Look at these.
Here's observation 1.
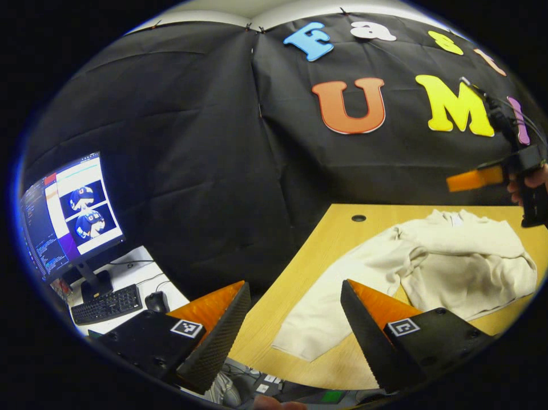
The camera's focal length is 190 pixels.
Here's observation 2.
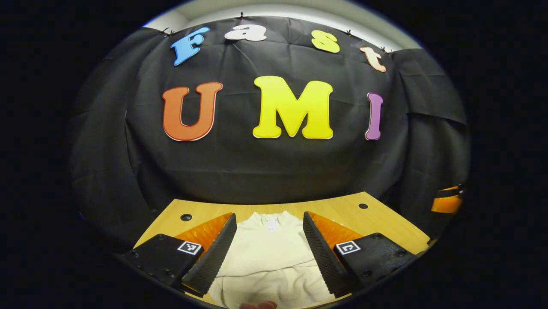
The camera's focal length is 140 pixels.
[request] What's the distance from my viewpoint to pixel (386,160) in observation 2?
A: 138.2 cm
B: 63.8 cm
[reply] B: 63.8 cm
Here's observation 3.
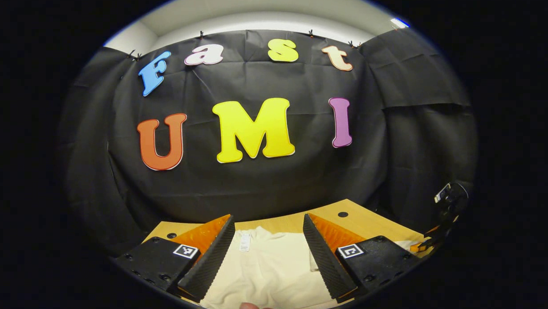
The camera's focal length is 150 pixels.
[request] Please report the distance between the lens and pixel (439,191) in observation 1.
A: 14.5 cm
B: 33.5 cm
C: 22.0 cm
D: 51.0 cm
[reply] D: 51.0 cm
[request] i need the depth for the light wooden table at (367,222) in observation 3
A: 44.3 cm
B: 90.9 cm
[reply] A: 44.3 cm
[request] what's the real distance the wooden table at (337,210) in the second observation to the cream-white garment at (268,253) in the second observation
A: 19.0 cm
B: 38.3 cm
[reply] B: 38.3 cm
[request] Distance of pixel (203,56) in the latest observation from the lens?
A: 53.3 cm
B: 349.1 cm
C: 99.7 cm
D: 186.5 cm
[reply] A: 53.3 cm
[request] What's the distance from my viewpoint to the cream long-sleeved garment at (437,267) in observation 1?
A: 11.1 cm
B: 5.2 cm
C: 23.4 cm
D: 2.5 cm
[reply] C: 23.4 cm
